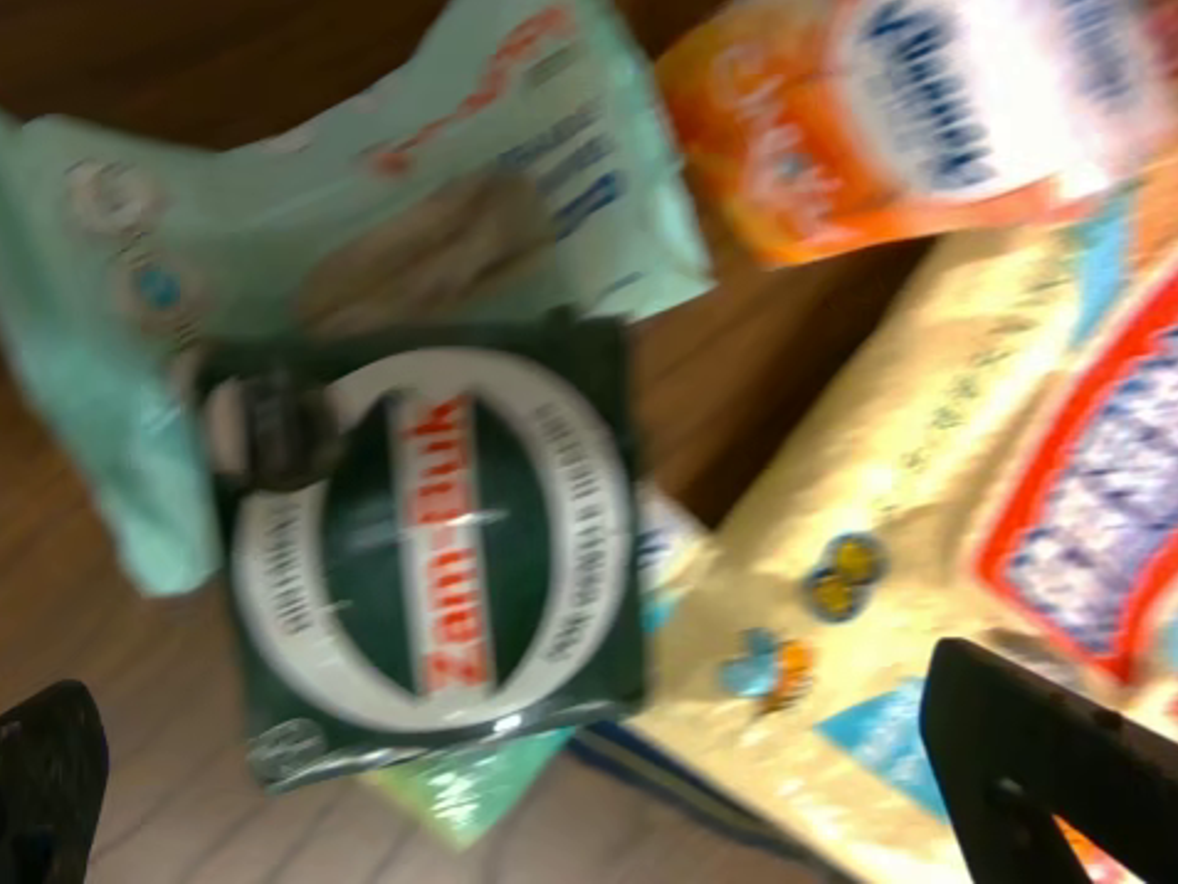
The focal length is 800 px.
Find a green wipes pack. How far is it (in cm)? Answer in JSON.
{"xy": [97, 203], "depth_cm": 11.2}
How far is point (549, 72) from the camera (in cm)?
13.1
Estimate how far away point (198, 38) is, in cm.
14.4
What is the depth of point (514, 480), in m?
0.114
